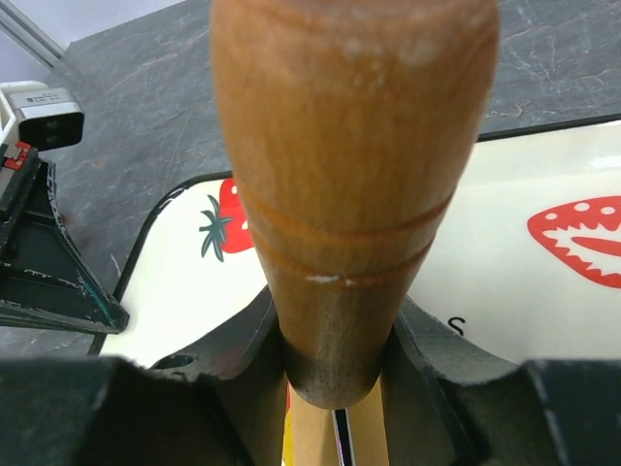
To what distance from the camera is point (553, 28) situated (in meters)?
0.255

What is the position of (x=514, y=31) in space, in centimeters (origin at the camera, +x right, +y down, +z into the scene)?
(13.6, -13.4, 26.9)

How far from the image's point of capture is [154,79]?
1.571 ft

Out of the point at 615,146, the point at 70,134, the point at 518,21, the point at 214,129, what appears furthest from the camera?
the point at 214,129

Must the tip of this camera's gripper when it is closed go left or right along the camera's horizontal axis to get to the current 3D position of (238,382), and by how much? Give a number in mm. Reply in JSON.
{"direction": "left", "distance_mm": 21}

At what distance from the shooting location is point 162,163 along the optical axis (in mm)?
384

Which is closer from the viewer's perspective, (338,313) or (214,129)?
(338,313)

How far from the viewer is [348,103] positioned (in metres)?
0.043

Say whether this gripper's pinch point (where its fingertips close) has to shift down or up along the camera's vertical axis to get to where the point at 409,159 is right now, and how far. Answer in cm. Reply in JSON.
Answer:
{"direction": "up", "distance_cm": 2.6}

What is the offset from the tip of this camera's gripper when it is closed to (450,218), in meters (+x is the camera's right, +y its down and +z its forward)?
(0.065, -0.025, 0.069)

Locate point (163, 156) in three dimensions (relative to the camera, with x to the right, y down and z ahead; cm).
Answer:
(-13.2, -6.9, 38.7)

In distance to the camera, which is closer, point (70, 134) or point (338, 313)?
point (338, 313)

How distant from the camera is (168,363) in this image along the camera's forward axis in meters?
0.075

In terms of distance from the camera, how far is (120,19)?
620 mm

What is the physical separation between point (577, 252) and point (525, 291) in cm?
2.9

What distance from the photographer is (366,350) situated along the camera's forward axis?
0.294 ft

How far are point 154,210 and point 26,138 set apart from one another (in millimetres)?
95

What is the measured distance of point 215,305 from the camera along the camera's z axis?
0.870 ft

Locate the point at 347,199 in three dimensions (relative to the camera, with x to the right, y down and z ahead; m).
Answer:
(0.005, -0.004, 0.052)

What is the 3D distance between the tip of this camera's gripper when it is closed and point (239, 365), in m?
0.079

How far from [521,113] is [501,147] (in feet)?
0.125

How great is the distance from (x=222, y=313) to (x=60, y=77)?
553mm

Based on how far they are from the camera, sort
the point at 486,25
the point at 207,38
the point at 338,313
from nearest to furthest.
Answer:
1. the point at 486,25
2. the point at 338,313
3. the point at 207,38

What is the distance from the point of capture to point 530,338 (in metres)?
0.173

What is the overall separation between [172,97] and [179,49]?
0.088 m

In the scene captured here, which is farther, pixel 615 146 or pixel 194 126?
pixel 194 126

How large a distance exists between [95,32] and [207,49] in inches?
12.24
